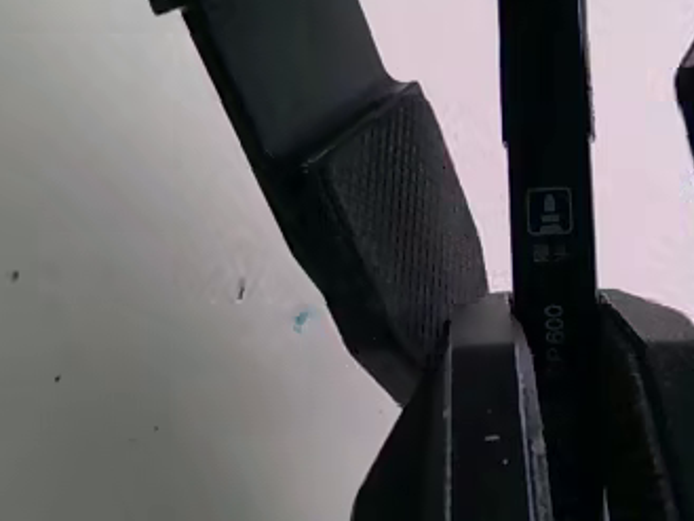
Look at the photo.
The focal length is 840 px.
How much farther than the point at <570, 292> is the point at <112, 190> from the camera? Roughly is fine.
Around 0.08 m.
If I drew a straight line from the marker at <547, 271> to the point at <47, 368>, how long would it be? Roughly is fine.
Around 0.10 m.
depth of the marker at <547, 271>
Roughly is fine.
Around 0.09 m.
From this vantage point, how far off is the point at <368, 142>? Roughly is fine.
Around 0.11 m.
